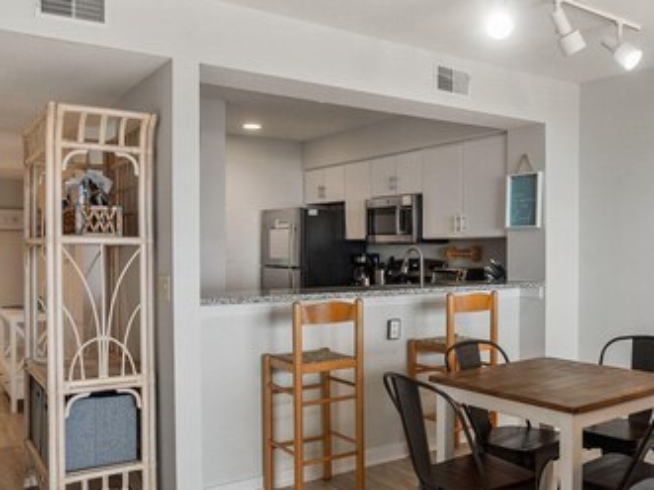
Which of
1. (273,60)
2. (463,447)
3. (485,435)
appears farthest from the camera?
(463,447)

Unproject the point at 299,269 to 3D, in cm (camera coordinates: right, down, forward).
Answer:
(-23, 22, 627)

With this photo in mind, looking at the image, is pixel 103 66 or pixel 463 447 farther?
pixel 463 447

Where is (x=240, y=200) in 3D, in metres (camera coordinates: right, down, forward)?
(-0.80, -0.41, 6.81)

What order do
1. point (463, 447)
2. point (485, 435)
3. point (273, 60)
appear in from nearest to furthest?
1. point (485, 435)
2. point (273, 60)
3. point (463, 447)

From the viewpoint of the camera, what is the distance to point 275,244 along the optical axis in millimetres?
6569

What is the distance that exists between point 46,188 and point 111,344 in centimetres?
111

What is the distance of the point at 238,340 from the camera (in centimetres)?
373

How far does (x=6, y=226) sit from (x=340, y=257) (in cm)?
509

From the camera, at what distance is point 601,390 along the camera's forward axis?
2.53 meters

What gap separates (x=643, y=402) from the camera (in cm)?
253

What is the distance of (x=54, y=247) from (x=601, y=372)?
2444 mm

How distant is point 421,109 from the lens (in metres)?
4.32

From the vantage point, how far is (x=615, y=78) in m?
4.55

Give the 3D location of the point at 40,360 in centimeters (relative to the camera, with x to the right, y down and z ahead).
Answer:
(-145, 60, 376)

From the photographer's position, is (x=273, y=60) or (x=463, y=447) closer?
(x=273, y=60)

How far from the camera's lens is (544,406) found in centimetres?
238

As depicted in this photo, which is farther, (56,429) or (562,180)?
(562,180)

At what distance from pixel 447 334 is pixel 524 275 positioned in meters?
1.13

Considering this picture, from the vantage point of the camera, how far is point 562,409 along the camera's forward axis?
2306 mm

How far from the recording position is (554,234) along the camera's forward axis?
4659 mm

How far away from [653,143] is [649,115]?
18cm

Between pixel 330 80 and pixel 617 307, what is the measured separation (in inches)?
95.6
